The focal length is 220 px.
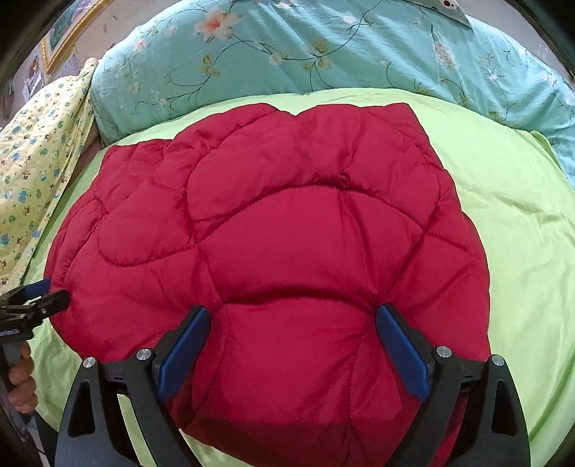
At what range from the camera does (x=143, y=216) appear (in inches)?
5.06

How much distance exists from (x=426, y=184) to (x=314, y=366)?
125 millimetres

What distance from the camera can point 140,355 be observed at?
0.062 meters

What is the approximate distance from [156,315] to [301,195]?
10.0 cm

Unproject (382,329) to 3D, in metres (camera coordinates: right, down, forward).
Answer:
(0.042, 0.039, 0.092)

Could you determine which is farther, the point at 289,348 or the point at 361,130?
the point at 361,130

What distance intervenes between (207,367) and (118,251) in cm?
9.6

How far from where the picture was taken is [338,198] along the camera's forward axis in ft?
0.380

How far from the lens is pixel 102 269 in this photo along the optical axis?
110mm

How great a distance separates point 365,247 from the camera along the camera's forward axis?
0.104 metres

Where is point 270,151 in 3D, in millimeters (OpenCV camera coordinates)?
(-14, -62, 136)

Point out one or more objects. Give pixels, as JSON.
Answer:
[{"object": "yellow patterned cloth", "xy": [32, 173]}]

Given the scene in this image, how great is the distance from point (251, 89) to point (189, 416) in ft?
1.910

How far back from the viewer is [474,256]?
94 millimetres

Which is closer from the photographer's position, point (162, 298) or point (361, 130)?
point (162, 298)

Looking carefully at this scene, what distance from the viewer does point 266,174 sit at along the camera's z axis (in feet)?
0.414

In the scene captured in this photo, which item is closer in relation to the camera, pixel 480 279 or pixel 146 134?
pixel 480 279

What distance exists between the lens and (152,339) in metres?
0.089
